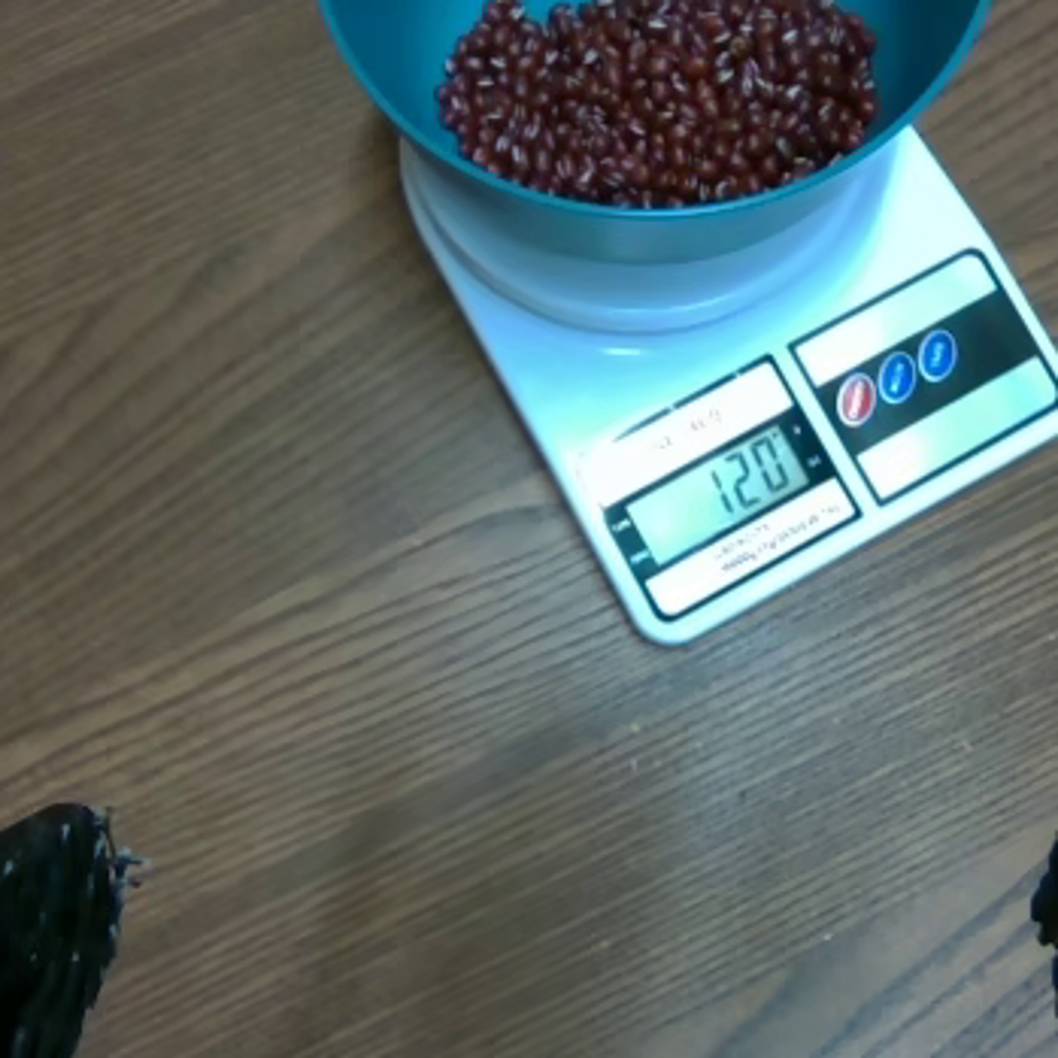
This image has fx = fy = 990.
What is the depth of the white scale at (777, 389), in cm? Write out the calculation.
Actual size ~ 15.1 cm
Edge pixels: (518, 408), (944, 174)
Size in pixels = sqrt((944 - 518)**2 + (408 - 174)**2) = 486 px
Distance = focal length * actual size / size in pixels = 990 * 15.1 / 486 = 30.8 cm
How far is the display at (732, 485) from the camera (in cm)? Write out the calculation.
Actual size ~ 5.2 cm
Edge pixels: (643, 536), (794, 451)
Size in pixels = sqrt((794 - 643)**2 + (536 - 451)**2) = 173 px
Distance = focal length * actual size / size in pixels = 990 * 5.2 / 173 = 29.8 cm
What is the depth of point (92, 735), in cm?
29.9
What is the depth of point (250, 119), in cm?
34.3
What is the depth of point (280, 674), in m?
0.301
